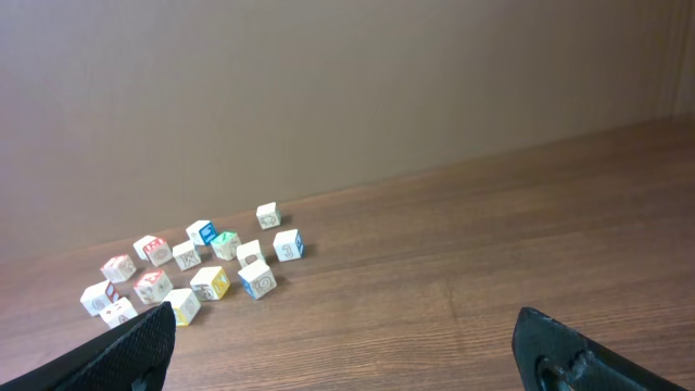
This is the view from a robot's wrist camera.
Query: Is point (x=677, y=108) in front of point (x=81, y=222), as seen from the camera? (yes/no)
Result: Yes.
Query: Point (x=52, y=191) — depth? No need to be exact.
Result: The camera is 64 centimeters from point (x=52, y=191).
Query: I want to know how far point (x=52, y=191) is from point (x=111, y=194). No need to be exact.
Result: 11 centimeters
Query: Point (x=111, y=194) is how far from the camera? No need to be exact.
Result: The depth is 65 centimeters.
